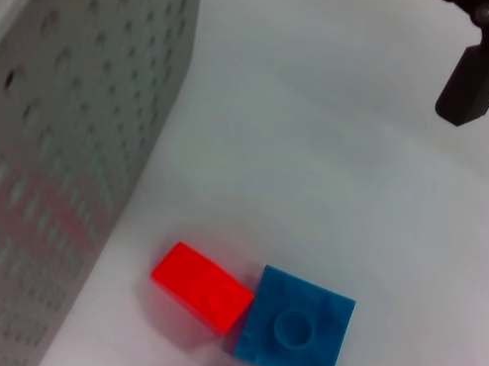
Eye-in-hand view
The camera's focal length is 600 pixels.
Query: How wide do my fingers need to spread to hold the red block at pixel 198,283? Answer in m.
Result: 0.016 m
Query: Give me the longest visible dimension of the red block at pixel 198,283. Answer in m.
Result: 0.032 m
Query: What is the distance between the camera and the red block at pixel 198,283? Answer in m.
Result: 0.194 m
